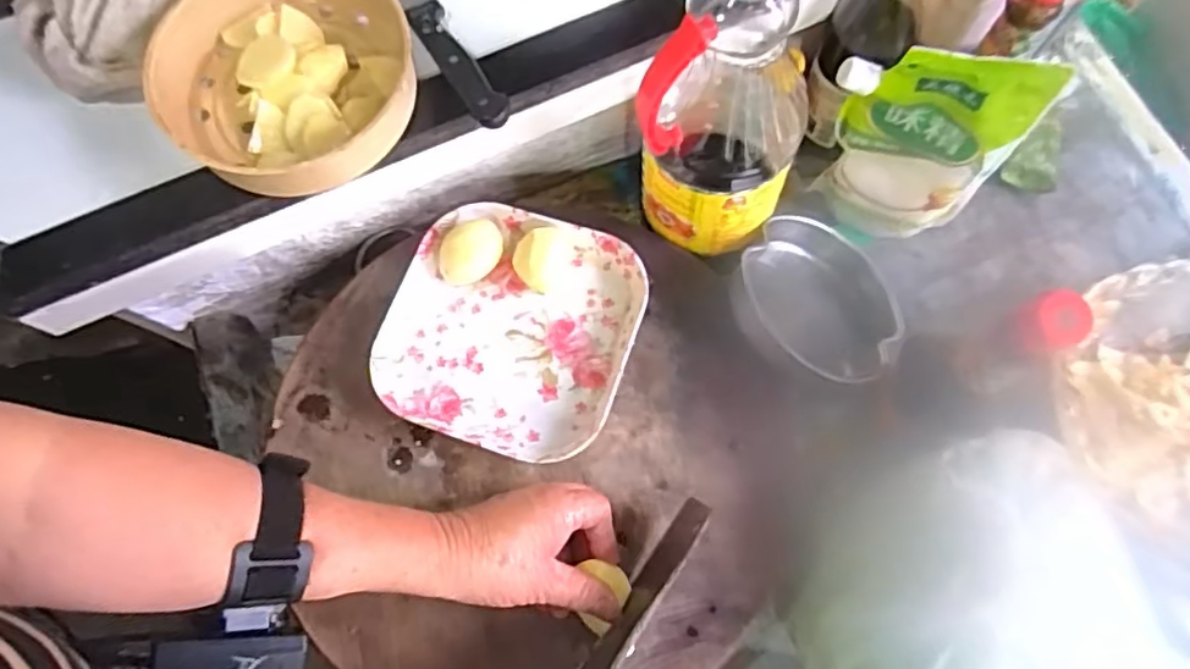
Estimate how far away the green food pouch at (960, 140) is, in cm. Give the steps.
Edge pixels: (1017, 58), (860, 231)
Real span ≈ 17.4 cm
Span in pixels = √((1017 − 860)² + (231 − 58)²) = 234 px
Focal length ≈ 730 px
Depth = focal length × real span / span in pixels = 730 × 17.4 / 234 = 54.3 cm
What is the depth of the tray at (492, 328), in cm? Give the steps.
Edge pixels: (397, 288), (624, 370)
Real span ≈ 17.7 cm
Span in pixels = √((624 − 397)² + (370 − 288)²) = 241 px
Depth = focal length × real span / span in pixels = 730 × 17.7 / 241 = 53.6 cm
